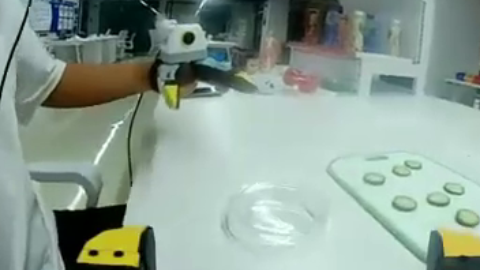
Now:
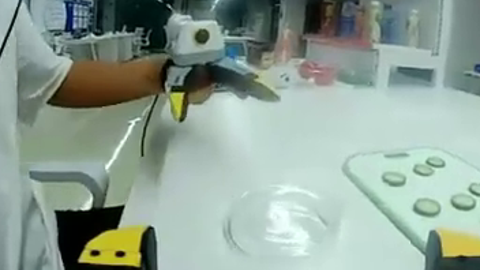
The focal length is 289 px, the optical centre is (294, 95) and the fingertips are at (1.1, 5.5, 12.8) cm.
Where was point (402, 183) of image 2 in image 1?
[382, 182]
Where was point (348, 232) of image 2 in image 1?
[334, 228]
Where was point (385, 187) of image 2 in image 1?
[366, 186]
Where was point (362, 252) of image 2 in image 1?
[347, 243]
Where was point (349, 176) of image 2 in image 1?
[333, 177]
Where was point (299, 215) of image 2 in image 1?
[290, 211]
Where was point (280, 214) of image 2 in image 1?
[272, 210]
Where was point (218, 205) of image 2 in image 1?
[214, 201]
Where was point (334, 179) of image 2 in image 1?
[320, 179]
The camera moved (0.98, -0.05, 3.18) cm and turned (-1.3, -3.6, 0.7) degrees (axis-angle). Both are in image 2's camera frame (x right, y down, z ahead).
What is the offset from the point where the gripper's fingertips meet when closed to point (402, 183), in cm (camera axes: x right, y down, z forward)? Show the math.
Match in image 1: (382, 182)
Lens distortion: too large to triangulate
Estimated depth ≈ 33.6 cm
Right of the camera ≈ 13.7 cm
Down from the camera ≈ 11.2 cm
From the fingertips = (right, down, depth) - fingertips = (13.7, 11.2, 33.6) - (1.1, 5.5, 12.8) = (12.6, 5.7, 20.8) cm
Would closing now pinch that exact spot? no
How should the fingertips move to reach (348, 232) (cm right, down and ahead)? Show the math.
Match in image 1: (334, 228)
Lens distortion: too large to triangulate
Estimated depth ≈ 25.4 cm
Right of the camera ≈ 5.2 cm
Down from the camera ≈ 13.3 cm
From the fingertips = (right, down, depth) - fingertips = (5.2, 13.3, 25.4) - (1.1, 5.5, 12.8) = (4.1, 7.8, 12.6) cm
Would closing now pinch that exact spot? no
